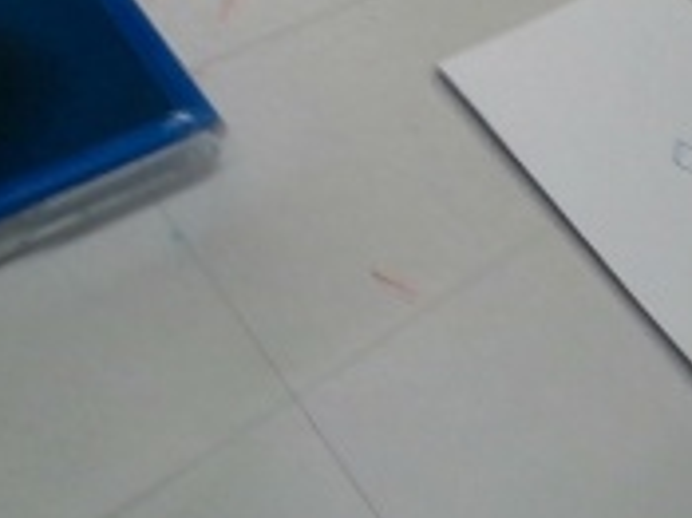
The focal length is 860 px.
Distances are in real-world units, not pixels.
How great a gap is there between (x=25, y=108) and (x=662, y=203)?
18.1cm

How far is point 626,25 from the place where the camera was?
0.968 feet

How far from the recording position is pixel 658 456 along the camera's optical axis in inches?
8.84

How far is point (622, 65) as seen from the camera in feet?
0.935

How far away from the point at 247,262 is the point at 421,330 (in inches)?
1.85

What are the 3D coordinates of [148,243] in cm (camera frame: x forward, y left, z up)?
(21.0, 5.0, 0.4)

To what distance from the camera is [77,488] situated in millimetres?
179

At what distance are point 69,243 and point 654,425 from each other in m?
0.153

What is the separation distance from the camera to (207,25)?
248 millimetres

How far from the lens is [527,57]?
275mm

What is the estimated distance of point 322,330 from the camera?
0.213 metres

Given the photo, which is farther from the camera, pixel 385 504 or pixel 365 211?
pixel 365 211

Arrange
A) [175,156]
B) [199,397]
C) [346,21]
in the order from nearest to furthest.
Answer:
[199,397] → [175,156] → [346,21]

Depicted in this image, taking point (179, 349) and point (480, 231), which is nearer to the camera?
point (179, 349)

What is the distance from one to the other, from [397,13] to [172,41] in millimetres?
74

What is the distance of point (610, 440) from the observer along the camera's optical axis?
0.223 m

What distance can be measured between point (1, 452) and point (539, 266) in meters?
0.145

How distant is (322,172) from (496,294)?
0.185 feet

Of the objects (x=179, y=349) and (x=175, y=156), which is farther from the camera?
(x=175, y=156)

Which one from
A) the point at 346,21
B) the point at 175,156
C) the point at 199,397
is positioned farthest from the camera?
the point at 346,21

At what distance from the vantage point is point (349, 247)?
0.227 meters

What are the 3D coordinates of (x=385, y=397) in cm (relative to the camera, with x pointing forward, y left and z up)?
(21.0, -0.9, -3.3)

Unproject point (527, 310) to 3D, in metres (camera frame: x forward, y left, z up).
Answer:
(0.233, -0.047, -0.013)
